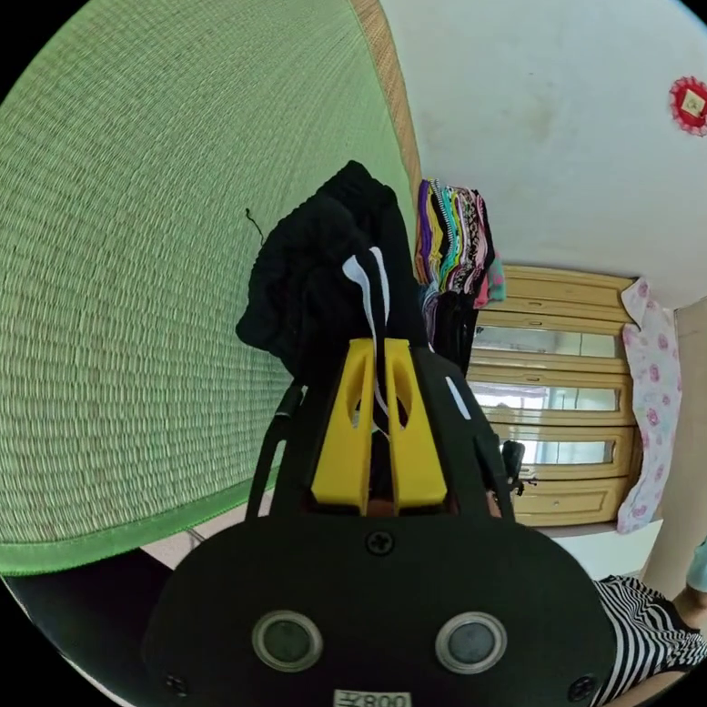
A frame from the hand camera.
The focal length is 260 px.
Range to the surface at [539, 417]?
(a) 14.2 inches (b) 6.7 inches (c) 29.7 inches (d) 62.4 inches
d
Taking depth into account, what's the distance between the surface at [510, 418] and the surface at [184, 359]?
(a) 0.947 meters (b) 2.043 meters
b
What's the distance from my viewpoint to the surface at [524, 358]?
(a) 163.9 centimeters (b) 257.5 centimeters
a
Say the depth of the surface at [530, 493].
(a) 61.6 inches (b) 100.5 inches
a
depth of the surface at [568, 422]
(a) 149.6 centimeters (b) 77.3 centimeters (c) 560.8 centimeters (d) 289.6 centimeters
a
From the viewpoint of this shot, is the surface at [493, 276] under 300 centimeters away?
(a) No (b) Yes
b
